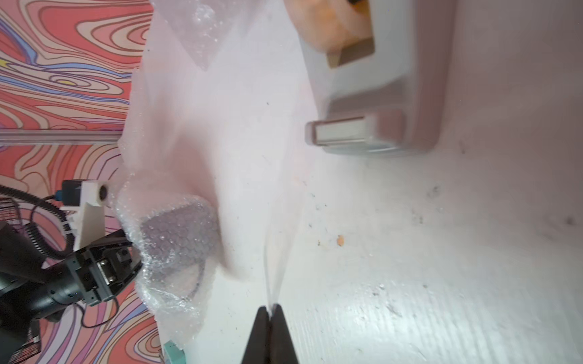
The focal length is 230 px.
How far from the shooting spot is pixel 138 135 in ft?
1.915

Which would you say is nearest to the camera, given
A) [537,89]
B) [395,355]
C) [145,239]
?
[537,89]

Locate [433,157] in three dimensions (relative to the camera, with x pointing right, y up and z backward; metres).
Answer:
(0.068, 0.011, -0.117)

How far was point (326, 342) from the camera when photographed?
178mm

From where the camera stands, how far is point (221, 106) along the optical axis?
0.843ft

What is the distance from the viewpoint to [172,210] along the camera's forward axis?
0.797 ft

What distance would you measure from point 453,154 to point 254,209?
0.167 meters

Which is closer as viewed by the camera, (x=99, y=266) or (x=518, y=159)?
(x=518, y=159)

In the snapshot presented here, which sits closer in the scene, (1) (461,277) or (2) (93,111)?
(1) (461,277)

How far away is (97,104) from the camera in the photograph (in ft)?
2.042

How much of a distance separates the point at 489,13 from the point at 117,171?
0.967 m

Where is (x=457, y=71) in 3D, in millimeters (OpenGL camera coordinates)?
(71, 45, -106)

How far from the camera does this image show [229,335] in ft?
0.998

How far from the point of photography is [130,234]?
9.02 inches

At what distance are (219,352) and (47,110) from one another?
76.4 cm

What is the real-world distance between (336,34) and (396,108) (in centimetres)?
3.8

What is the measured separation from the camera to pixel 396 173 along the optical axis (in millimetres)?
130

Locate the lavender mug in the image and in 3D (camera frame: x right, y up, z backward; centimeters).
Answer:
(181, 231), at (-12.6, -5.3, -24.7)
